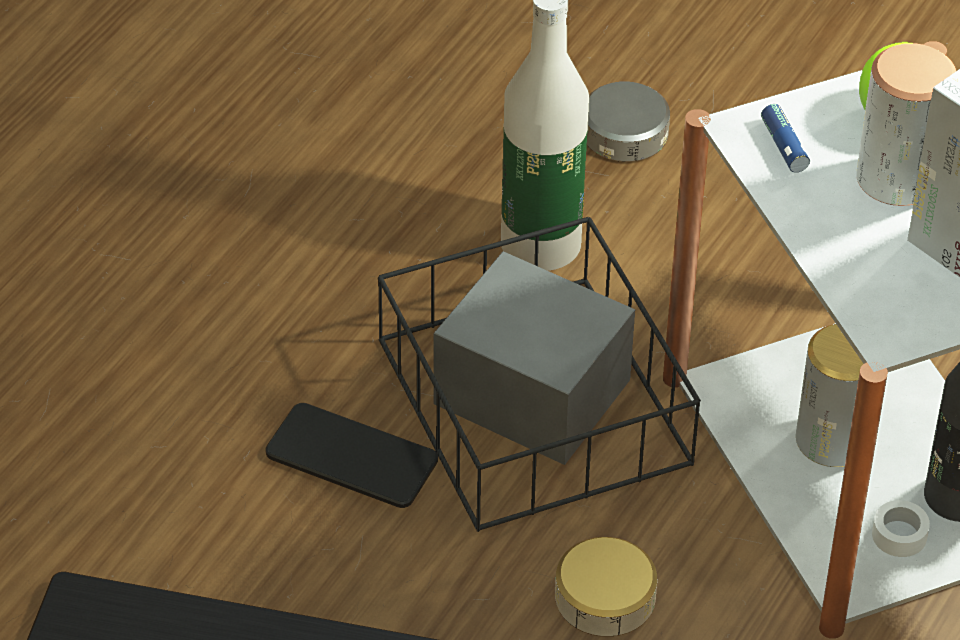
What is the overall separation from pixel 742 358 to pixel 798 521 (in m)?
0.193

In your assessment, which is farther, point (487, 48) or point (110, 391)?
point (487, 48)

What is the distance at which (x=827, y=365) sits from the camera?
8.221ft

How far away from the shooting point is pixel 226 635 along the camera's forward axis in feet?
8.032

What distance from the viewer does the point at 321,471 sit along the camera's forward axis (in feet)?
8.449

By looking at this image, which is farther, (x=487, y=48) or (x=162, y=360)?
(x=487, y=48)

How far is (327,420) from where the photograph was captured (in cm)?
261.5

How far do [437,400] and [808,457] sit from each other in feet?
1.087

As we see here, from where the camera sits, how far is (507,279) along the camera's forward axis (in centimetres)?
261.6

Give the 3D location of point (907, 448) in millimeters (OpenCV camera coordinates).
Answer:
(377, 113, 2604)

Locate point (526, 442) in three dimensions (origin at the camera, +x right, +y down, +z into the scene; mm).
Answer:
(41, 108, 2602)

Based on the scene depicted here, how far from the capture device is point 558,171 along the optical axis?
266.3cm

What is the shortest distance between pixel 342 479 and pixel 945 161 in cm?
62.9

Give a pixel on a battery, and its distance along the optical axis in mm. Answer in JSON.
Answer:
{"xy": [785, 138], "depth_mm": 2389}

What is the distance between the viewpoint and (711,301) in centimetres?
273.2

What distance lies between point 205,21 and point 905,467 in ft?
2.880

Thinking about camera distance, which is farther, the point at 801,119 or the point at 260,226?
the point at 260,226

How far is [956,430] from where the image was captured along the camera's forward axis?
247.0 centimetres
